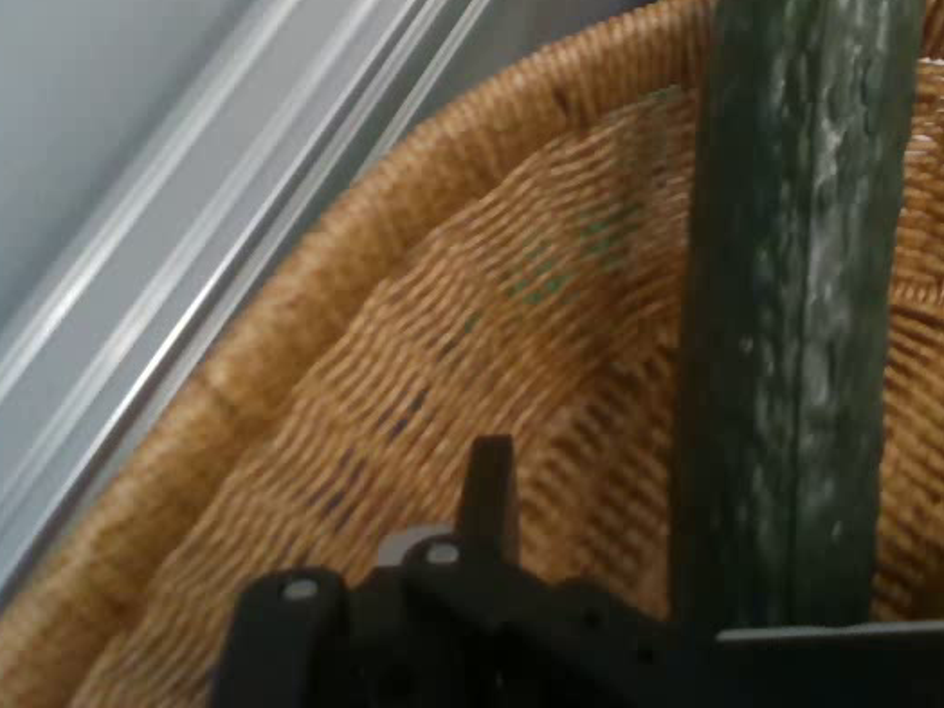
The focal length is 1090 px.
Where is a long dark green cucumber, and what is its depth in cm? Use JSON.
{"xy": [797, 193], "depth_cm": 18.9}
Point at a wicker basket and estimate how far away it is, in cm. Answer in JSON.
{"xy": [489, 285], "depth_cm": 25.0}
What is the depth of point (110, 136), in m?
0.39
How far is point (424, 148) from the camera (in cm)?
22.3
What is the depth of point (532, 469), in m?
0.26
